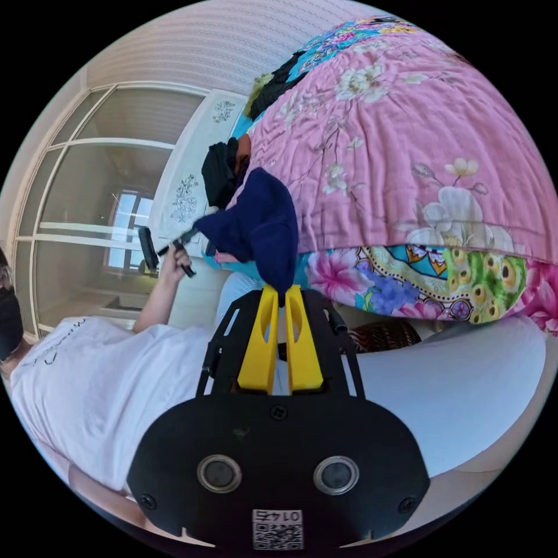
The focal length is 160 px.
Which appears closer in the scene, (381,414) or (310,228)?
(381,414)

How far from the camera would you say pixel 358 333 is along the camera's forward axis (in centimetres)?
31.9

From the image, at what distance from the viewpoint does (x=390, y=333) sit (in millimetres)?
375

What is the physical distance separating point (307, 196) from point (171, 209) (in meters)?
1.249

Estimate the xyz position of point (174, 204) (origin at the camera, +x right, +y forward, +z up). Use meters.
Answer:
(-0.816, 1.051, 0.631)

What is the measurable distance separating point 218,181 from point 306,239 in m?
0.594

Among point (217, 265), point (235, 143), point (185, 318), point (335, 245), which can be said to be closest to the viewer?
point (335, 245)

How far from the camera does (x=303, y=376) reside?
0.061m

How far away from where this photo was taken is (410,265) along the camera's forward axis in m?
0.159

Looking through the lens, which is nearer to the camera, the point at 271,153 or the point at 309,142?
the point at 309,142

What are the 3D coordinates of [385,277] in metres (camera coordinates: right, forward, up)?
(0.148, 0.195, 0.009)

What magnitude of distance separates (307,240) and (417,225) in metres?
0.189

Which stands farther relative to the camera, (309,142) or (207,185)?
(207,185)

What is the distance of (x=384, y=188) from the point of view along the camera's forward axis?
16.1 cm

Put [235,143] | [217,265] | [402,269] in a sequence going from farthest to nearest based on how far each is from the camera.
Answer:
[217,265]
[235,143]
[402,269]

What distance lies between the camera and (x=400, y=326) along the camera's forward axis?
0.429 meters

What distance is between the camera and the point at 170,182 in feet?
3.277

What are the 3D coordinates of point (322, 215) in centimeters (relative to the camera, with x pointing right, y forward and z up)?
(7.7, 25.6, 11.5)

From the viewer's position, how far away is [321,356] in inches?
2.69

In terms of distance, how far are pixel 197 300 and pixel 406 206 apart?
1.553 meters

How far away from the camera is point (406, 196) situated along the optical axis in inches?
5.40

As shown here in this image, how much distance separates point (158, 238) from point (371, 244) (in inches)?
54.67
